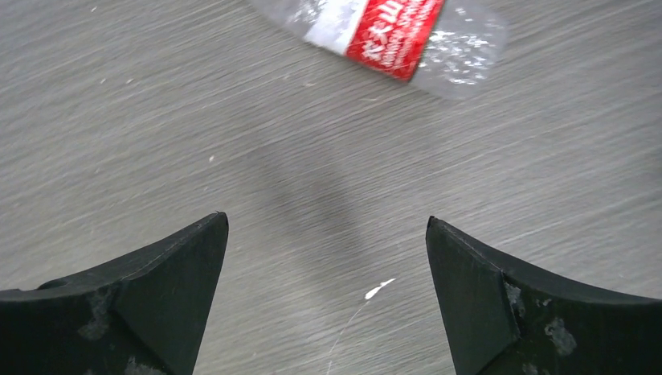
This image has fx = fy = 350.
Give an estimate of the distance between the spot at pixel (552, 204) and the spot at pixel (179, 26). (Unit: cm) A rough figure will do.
Looks like 32 centimetres.
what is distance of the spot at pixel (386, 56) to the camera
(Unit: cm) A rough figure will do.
Depth: 23 centimetres.
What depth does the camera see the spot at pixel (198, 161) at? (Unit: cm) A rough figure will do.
Looks like 27 centimetres.
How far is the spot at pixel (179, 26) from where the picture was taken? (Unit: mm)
Somewhere near 273 millimetres.
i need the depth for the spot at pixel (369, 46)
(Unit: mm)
227 millimetres or so.
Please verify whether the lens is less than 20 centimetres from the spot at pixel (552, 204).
No.
